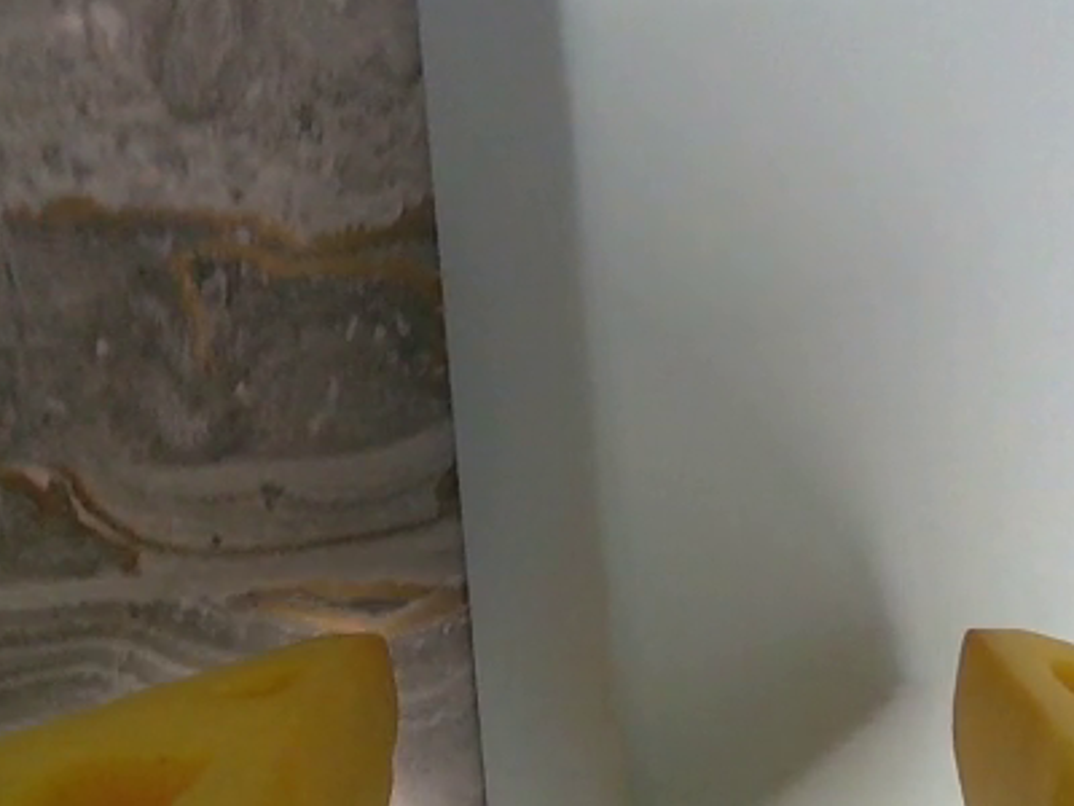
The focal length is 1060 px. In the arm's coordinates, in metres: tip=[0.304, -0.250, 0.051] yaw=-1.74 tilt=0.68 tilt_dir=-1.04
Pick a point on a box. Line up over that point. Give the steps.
Box: pixel (941, 162)
Going straight down, the gripper lands at: (672, 693)
Offset right in the image ≈ 0.022 m
Offset up in the image ≈ 0.047 m
Image right, in the arm's axes = (cos(yaw), sin(yaw)) = (cos(-1.74), sin(-1.74)) = (-0.168, -0.986)
Image up, in the arm's axes = (-sin(yaw), cos(yaw)) = (0.986, -0.168)
Move = offset right * image right + offset up * image up = 0.022 * (-0.168, -0.986) + 0.047 * (0.986, -0.168) = (0.043, -0.030) m
New position = tip + move = (0.304, -0.250) + (0.043, -0.030) = (0.347, -0.280) m
Length of the move = sqrt(0.043^2 + (-0.030)^2) = 0.052 m
Lined up before the move (within 0.02 m)? 0.052 >= 0.02, so no
